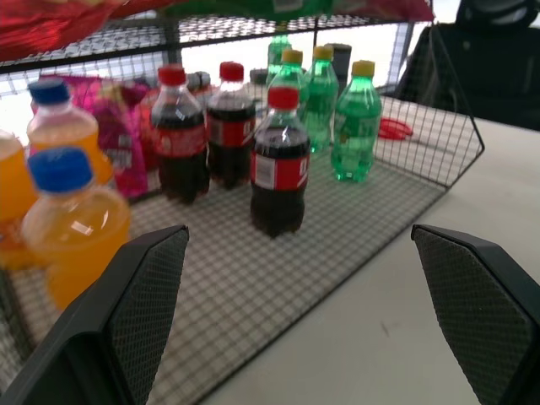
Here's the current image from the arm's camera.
What's the distance from my viewpoint to point (125,354), in centimetres? Roughly is fine. Answer: 6 cm
Estimate the distance between the camera and point (227,202). Report lengths in centimetres. Roughly is fine. Answer: 42 cm
Between point (220,353) and point (521,207), which is further from where the shot was taken? Answer: Point (521,207)
Distance between point (220,353) and point (130,148) please
Report lengths in centimetres. Roughly is fine. Answer: 28 cm
What is the depth value of point (447,312), in centimetres? Roughly is fine. Answer: 9 cm
In this picture, how far from the camera is point (130,148), in centimetres? Roughly is fine. Answer: 41 cm
So how far away from us is point (2,240) in this picture, in centimetres? Roughly is fine. Answer: 30 cm
Calculate the distance from point (447,312) to point (521,207). Report lengths in centimetres. Roughly is fine. Answer: 45 cm
